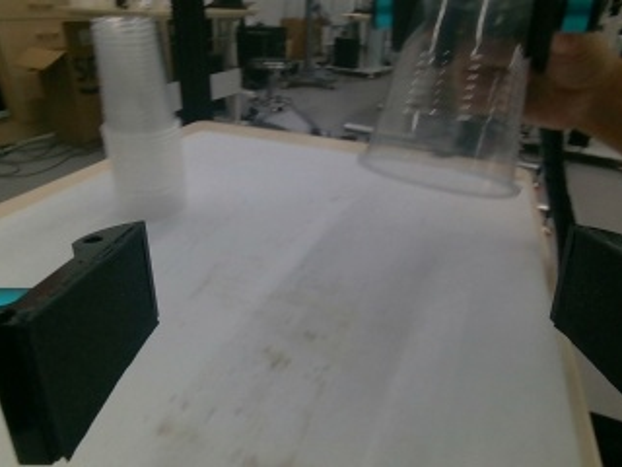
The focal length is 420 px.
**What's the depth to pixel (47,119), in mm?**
roughly 2445 millimetres

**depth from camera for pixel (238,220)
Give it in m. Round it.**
roughly 0.44 metres

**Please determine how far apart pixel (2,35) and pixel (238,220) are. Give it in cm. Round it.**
roughly 248 centimetres

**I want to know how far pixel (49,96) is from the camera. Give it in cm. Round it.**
roughly 237 centimetres

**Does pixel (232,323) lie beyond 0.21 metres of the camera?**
yes

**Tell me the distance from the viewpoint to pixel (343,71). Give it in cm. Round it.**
roughly 427 centimetres

